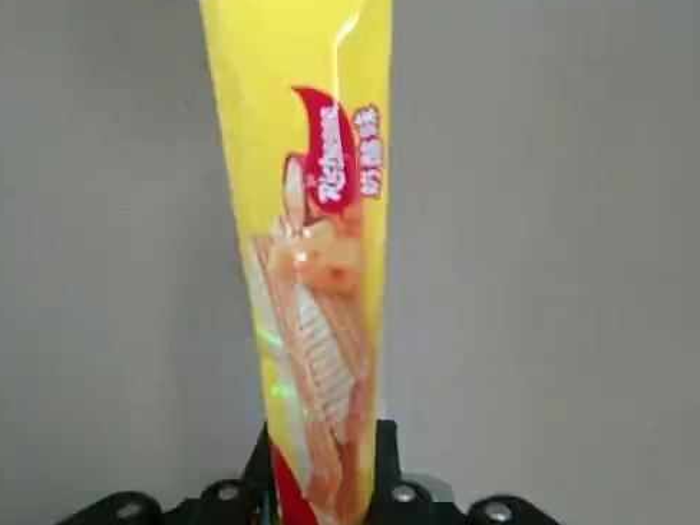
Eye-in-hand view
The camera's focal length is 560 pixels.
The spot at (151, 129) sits 27.8 centimetres from the camera.
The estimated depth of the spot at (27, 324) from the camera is 30.0 centimetres.
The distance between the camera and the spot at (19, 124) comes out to 27.1 centimetres.
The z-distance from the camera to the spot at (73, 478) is 32.9 centimetres.
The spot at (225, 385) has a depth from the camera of 32.2 centimetres.
